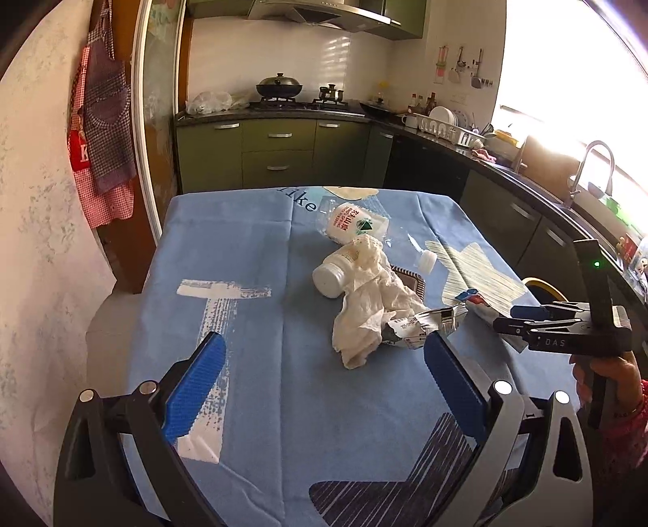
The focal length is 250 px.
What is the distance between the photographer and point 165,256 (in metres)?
0.304

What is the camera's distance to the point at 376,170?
157.0 cm

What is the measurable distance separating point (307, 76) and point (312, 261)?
6.359 ft

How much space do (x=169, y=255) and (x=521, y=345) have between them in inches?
18.89

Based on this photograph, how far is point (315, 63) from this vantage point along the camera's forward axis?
1495 millimetres

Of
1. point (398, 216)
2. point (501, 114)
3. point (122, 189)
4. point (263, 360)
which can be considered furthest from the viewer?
point (501, 114)

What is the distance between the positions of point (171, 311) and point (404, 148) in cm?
140.9

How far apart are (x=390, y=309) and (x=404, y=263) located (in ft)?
0.410

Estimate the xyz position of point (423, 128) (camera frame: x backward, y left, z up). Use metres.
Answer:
(-1.350, -0.662, 0.906)

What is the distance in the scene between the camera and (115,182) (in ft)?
2.154

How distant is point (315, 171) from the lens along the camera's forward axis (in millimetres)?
1595

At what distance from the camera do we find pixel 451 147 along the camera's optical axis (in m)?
1.006

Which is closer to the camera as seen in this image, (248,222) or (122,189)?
(248,222)

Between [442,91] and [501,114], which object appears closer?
[501,114]

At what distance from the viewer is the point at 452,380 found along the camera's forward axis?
0.260ft

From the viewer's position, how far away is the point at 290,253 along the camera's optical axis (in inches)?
13.43

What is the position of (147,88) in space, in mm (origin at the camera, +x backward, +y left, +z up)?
(-620, 708, 726)

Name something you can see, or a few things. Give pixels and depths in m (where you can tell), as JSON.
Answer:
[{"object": "crushed clear bottle", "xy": [357, 225]}, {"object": "white pill bottle", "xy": [330, 278], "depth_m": 0.263}]
